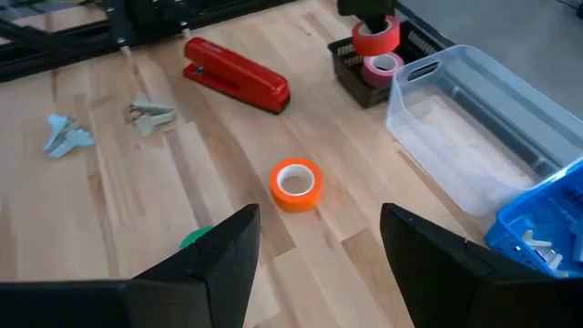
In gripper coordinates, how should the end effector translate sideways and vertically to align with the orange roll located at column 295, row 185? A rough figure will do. It's 0.01 metres to the left and 0.10 metres down in the gripper's frame.
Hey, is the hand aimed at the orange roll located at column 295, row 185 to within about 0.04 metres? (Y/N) N
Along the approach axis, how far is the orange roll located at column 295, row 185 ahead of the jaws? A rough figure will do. Something like 0.24 metres.
